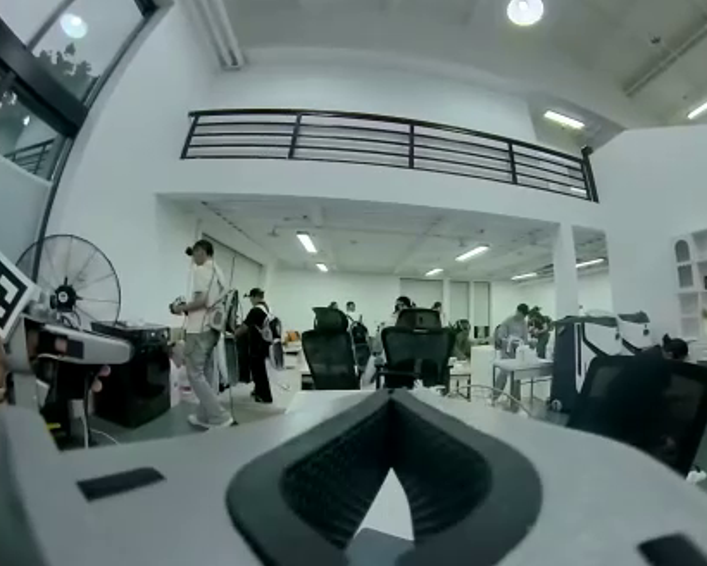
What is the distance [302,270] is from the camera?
233.52 inches

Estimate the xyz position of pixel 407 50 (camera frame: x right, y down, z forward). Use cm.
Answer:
(71.5, -349.1, 297.4)

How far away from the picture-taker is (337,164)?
2.862 metres

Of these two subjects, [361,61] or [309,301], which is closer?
[361,61]

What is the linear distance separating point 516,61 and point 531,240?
3.215 metres

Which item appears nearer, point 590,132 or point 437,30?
point 437,30

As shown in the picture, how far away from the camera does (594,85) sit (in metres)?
2.890

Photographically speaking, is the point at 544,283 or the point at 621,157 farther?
the point at 544,283

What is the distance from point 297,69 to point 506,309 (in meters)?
6.372

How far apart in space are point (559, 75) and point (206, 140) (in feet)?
19.696

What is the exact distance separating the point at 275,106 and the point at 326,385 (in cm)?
370.3

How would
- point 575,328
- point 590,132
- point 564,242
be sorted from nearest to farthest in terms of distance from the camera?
point 575,328
point 564,242
point 590,132

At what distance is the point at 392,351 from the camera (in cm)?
178.0

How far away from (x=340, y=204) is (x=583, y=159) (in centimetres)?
404.8

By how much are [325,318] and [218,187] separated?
2314 millimetres

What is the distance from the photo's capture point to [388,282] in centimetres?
600.5

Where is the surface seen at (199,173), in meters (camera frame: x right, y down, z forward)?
(-1.955, -1.313, 2.879)

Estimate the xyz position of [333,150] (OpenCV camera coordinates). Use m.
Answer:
(-0.285, -1.674, 3.071)

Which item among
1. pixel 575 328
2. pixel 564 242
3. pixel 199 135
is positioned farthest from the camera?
pixel 199 135

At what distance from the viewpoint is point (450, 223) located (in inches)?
149.81

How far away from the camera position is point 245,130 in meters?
3.092

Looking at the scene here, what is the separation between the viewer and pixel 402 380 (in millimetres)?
1767

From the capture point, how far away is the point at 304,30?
3008 millimetres
